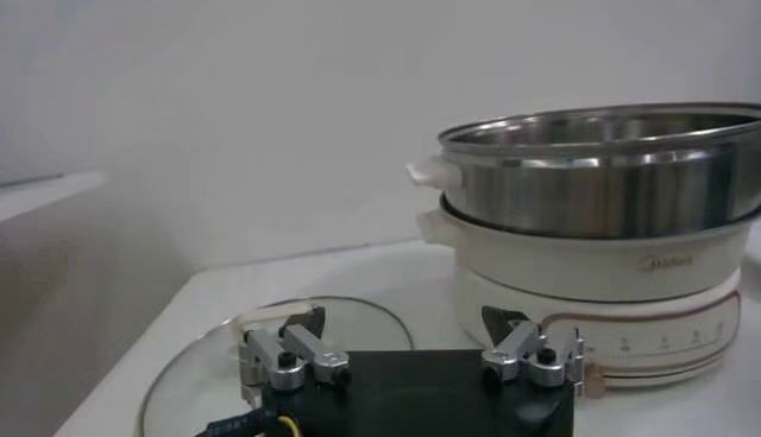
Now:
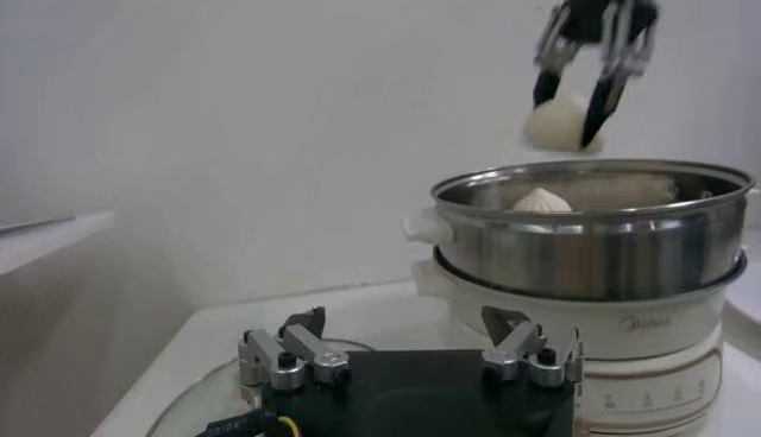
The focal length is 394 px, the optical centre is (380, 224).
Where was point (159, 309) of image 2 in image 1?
[159, 273]
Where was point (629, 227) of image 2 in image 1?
[649, 158]
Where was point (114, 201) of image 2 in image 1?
[107, 162]
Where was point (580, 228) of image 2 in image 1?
[597, 161]
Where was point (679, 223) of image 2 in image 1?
[704, 154]
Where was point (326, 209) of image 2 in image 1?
[326, 168]
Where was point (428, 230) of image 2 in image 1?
[436, 175]
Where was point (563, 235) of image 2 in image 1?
[578, 170]
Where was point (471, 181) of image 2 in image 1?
[479, 130]
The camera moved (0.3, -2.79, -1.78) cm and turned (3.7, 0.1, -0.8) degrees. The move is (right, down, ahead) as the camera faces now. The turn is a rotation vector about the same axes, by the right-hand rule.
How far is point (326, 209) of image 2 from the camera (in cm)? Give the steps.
In image 1: (326, 168)
Lens distortion: small
Corrected for the turn = (326, 168) rotated by (-3.7, -0.1, 0.8) degrees = (326, 193)
Shift in y = 193 - 209 = -16 px
Pixels from centre = 193 - 224 = -31 px
Depth = (focal length * move down - pixels from centre * move ahead) / shift = (394 * (-2.79) - (-31) * (-1.78)) / (-16) = (-1099.26 - 55.18) / (-16) = -1154.44 / (-16) = 72.2 cm
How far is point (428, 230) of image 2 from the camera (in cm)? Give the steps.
In image 1: (436, 175)
Lens distortion: small
Corrected for the turn = (436, 175) rotated by (-3.7, -0.1, 0.8) degrees = (435, 201)
Shift in y = 201 - 230 = -29 px
Pixels from centre = 201 - 224 = -23 px
Depth = (focal length * move down - pixels from centre * move ahead) / shift = (394 * (-2.79) - (-23) * (-1.78)) / (-29) = (-1099.26 - 40.94) / (-29) = -1140.2 / (-29) = 39.3 cm
